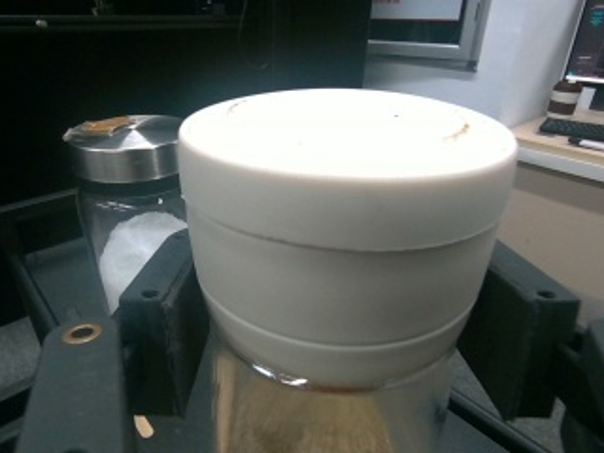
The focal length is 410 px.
Operator: From the camera's point of view, which is nearer: the silver lid near 123,144 or the spot at pixel 427,82? Tell me briefly.
Robot: The silver lid near 123,144, I think.
Operator: how far is the silver lid near 123,144 from the spot at pixel 574,174 in real life
Tell me briefly.
Robot: Around 3.9 feet, point to point.
Operator: How far is it from the spot at pixel 250,33 over to the spot at pixel 365,51? Answer in a sentence.
Robot: They're about 1.2 feet apart.
